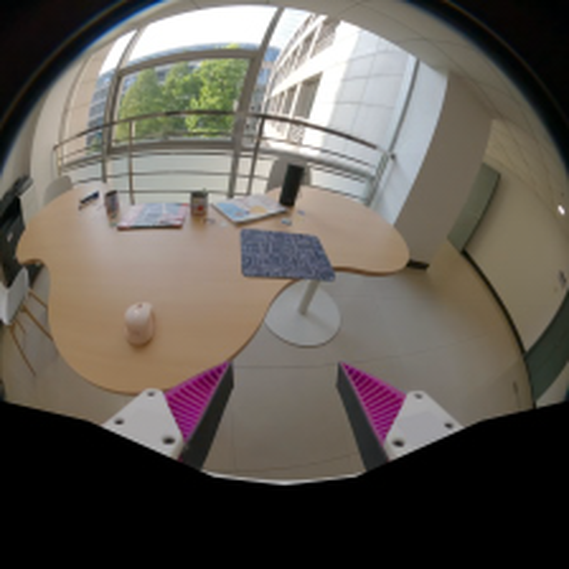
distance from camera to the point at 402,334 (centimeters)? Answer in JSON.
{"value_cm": 164.5}
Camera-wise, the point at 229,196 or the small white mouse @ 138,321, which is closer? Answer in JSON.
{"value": "small white mouse @ 138,321"}
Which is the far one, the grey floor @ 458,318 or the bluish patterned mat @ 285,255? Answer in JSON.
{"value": "grey floor"}
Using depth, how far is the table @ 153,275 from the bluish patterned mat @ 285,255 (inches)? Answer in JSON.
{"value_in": 16.7}
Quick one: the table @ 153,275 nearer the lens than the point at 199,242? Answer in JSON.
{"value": true}
